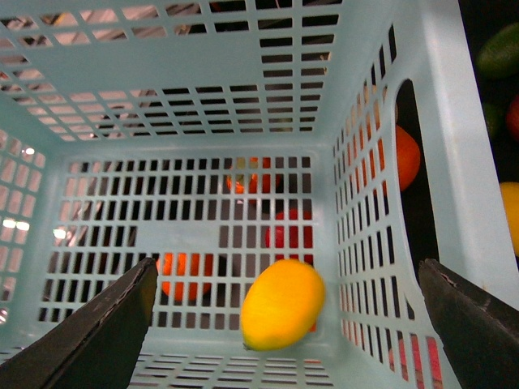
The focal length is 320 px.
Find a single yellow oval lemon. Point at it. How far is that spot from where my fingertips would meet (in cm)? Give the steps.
Where the fingertips would meet: at (285, 270), depth ~ 10.0 cm
Single yellow oval lemon: at (282, 302), depth ~ 26.5 cm
Forward = object depth - fingertip depth = 26.5 - 10.0 = 16.5 cm
Right of the fingertips ~ 1.1 cm
Down from the fingertips ~ 6.3 cm
Distance = sqrt(forward**2 + right**2 + down**2) = sqrt(16.5**2 + 1.1**2 + 6.3**2) = 17.7 cm
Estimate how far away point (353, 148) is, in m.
0.266
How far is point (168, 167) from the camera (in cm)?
37.2
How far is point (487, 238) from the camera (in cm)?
11.9
